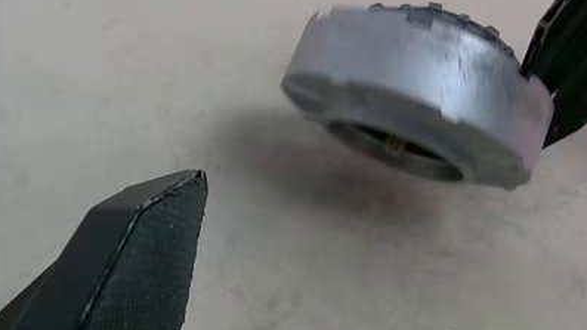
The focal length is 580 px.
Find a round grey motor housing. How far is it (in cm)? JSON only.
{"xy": [422, 88], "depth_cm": 16.7}
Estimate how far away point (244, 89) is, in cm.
27.2
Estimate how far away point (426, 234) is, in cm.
23.6
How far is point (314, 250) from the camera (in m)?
0.212
